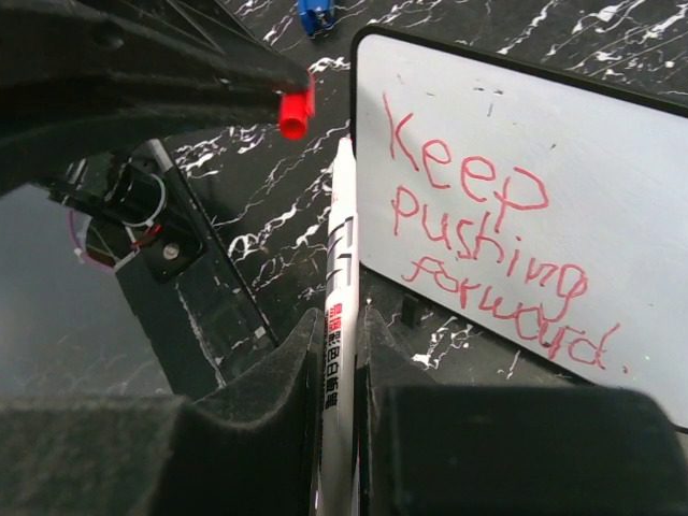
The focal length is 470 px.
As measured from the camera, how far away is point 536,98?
9.62 inches

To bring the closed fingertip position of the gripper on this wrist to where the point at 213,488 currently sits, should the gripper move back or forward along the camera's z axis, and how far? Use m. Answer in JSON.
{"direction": "back", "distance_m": 0.102}

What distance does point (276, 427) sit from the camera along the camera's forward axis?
62mm

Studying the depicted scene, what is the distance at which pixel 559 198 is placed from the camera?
10.54 inches

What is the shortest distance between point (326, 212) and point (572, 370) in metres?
0.269

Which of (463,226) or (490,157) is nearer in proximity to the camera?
(490,157)

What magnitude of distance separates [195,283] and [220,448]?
19.23 inches

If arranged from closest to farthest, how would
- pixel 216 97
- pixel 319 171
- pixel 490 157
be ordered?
pixel 216 97 → pixel 490 157 → pixel 319 171

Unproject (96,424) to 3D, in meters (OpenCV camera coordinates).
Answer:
(-0.017, 0.012, 0.033)

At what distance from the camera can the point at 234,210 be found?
0.519m

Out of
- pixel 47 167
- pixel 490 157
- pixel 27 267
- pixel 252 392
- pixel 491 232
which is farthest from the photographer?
pixel 27 267

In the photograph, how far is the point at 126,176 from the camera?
47.9 cm

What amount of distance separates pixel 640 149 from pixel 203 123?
207mm

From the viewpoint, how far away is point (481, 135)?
0.277m

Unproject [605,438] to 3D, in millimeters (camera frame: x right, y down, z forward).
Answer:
(18, 12, 30)

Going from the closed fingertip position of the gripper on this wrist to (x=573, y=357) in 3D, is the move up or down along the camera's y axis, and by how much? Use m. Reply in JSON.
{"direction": "down", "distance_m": 0.053}

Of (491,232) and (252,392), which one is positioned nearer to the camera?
(252,392)

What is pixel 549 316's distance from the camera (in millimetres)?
322

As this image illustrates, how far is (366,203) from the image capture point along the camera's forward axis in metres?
0.374

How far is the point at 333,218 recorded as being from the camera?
151 millimetres

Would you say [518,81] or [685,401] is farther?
[685,401]

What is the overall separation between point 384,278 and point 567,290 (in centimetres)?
17.5

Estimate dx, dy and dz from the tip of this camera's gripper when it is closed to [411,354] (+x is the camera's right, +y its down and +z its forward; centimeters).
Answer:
(6.0, 6.6, 26.1)

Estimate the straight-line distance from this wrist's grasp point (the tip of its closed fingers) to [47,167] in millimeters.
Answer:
108

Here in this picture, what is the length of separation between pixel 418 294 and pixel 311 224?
14.4 centimetres

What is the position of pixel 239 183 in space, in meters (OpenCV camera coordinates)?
(-0.116, -0.083, 0.527)

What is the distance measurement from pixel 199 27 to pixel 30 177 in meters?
0.079
